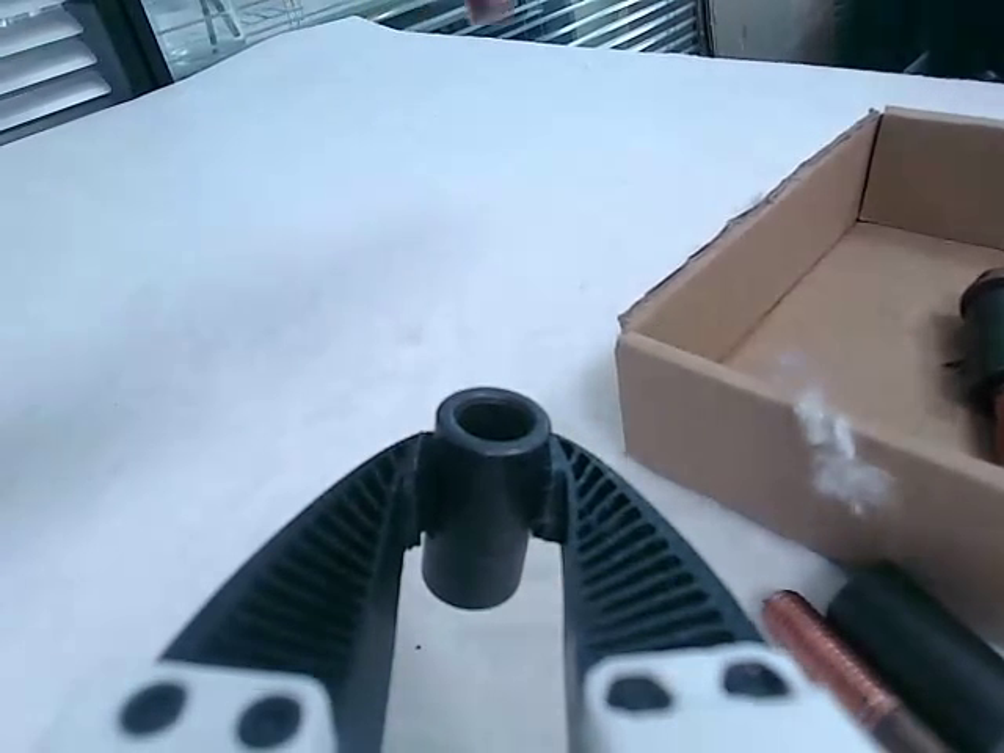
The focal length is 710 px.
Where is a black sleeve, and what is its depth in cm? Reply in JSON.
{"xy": [482, 524], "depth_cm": 11.7}
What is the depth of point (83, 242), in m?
0.40
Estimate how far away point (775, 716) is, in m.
0.07
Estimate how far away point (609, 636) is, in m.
0.09
